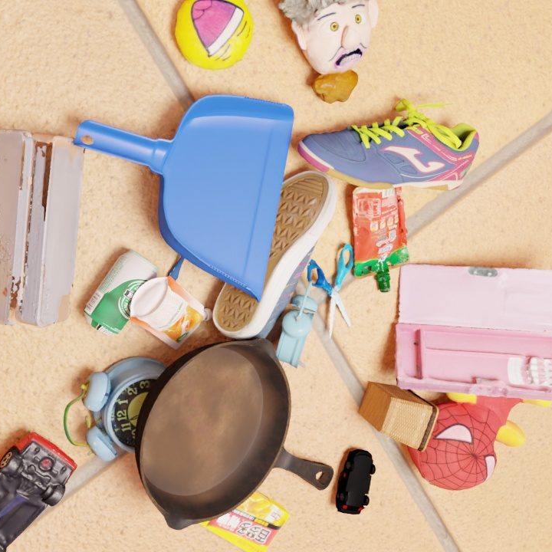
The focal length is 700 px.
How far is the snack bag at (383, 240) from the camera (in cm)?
93.3
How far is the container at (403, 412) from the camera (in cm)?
94.7
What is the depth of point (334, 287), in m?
0.92
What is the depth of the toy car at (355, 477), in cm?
98.8
